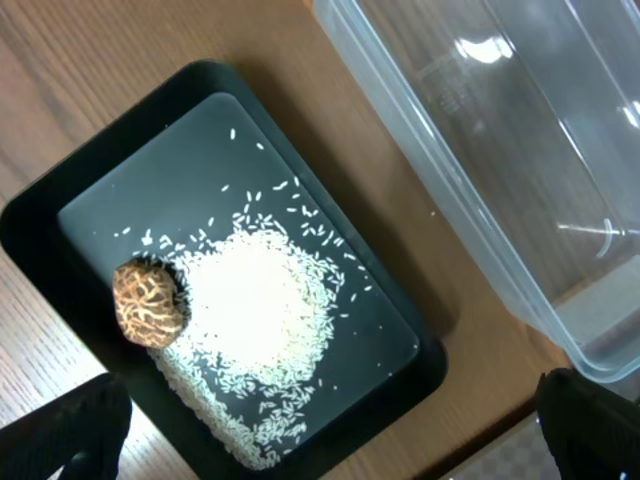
camera to the spot at pixel x=614, y=110 distance pls
Measure in centimeters.
=> It's roughly 27.4 centimetres from the lens.
What's the z-distance of the spot at pixel x=158, y=215 from the camera in centimeters?
=> Its depth is about 31.9 centimetres.
Looking at this photo, what's the depth of the spot at pixel x=179, y=202 in centimeters?
=> The depth is 31.9 centimetres.
Ranking the spot at pixel x=522, y=284 and the spot at pixel x=340, y=78 by distance from the camera, which comes out farther?
=> Farther: the spot at pixel x=340, y=78
depth of the spot at pixel x=43, y=376
Measure in centimeters.
=> 32.6 centimetres or so.
